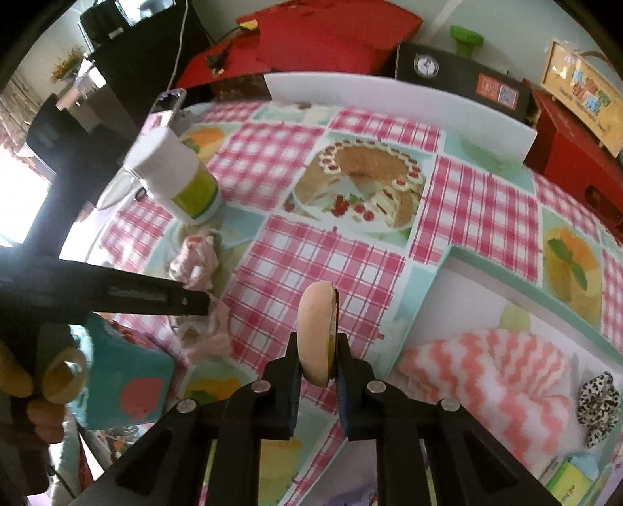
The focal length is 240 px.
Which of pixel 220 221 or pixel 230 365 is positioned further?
pixel 220 221

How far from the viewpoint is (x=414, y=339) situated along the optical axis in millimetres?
141

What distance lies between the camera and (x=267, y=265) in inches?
7.61

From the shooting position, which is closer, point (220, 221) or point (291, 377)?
point (291, 377)

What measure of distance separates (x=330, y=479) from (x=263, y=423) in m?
0.11

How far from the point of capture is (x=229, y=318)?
17.9 cm

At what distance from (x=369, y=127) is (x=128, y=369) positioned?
1.031 ft

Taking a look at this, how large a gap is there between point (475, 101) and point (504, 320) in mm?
256

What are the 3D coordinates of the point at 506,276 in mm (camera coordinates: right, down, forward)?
(131, 12, 125)

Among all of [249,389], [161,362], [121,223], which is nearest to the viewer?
[249,389]

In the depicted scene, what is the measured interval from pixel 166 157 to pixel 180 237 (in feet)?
0.32

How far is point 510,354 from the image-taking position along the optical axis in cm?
10.0

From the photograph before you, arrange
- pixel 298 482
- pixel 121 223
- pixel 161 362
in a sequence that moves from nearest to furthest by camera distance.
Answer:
1. pixel 298 482
2. pixel 161 362
3. pixel 121 223

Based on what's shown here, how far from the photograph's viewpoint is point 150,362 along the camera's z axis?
14.0cm

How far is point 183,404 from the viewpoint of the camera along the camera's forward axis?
0.06 metres

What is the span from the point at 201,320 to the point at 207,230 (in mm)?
99

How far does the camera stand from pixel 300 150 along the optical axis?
24.4 centimetres

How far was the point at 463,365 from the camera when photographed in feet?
0.29

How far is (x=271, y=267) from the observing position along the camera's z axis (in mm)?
192

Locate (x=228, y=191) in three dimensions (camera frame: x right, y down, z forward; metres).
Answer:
(-0.088, -0.067, 0.243)

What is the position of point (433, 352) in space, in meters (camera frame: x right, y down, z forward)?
(0.066, 0.052, 0.110)

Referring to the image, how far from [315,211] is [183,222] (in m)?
0.14

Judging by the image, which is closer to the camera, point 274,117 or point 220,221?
point 220,221
